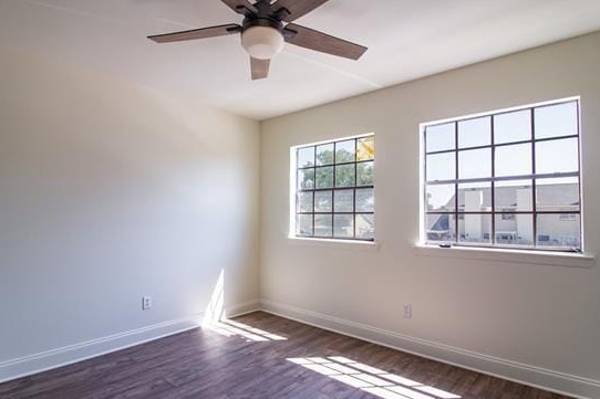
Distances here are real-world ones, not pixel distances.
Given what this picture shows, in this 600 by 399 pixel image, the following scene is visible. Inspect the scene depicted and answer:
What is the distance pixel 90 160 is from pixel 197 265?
1565 millimetres

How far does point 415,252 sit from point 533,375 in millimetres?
1237

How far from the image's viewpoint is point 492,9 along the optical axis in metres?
2.13

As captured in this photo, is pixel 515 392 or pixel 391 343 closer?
pixel 515 392

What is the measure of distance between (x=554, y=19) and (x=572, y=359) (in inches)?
93.0

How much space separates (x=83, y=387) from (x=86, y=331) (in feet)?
1.97

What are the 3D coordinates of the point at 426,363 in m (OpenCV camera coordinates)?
(1.11, 1.45, 2.89)

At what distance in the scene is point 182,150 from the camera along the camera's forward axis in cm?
364

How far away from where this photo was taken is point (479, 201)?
2.92 metres

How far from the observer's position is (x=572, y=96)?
2.50m

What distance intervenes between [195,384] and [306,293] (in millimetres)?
1754

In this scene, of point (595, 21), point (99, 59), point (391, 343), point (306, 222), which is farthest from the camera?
point (306, 222)

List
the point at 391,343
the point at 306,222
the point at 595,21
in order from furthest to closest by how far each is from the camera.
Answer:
the point at 306,222 > the point at 391,343 > the point at 595,21

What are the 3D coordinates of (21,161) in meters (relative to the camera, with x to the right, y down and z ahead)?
(-2.24, -0.30, 2.56)

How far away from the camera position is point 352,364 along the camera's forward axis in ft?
9.36

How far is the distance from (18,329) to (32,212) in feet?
3.07

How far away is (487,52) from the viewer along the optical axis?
2.69m

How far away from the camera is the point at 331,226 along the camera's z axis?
393 centimetres

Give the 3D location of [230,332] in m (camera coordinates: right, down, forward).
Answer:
(-0.77, 1.47, 3.55)

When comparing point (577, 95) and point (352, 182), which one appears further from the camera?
point (352, 182)

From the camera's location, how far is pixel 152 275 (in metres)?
3.32

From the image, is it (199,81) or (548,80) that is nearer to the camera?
(548,80)

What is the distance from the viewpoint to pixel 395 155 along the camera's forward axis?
3317 millimetres
